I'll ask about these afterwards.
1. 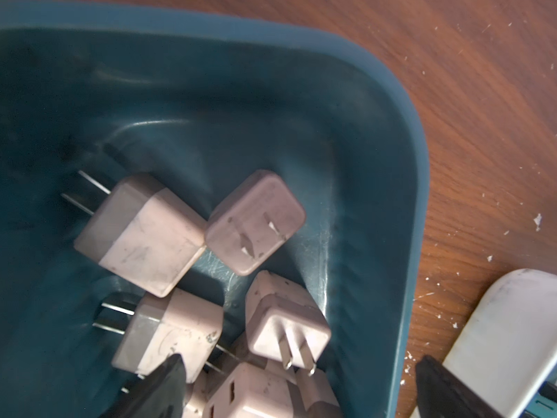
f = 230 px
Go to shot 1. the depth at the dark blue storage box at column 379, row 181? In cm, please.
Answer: Roughly 10.7 cm
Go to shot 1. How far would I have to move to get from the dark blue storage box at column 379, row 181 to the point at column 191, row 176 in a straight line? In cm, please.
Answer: Roughly 9.7 cm
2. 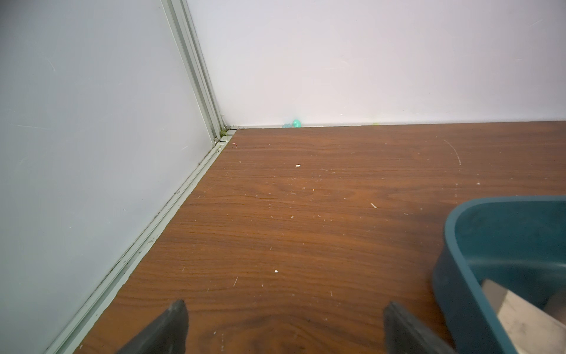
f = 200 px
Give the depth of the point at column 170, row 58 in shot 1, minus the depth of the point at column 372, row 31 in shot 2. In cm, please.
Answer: -26.1 cm
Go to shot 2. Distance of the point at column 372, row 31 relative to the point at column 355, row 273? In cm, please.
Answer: Roughly 36.3 cm
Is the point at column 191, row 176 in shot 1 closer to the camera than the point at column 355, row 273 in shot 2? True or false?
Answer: True
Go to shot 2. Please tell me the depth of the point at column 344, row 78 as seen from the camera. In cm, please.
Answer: Roughly 38.3 cm
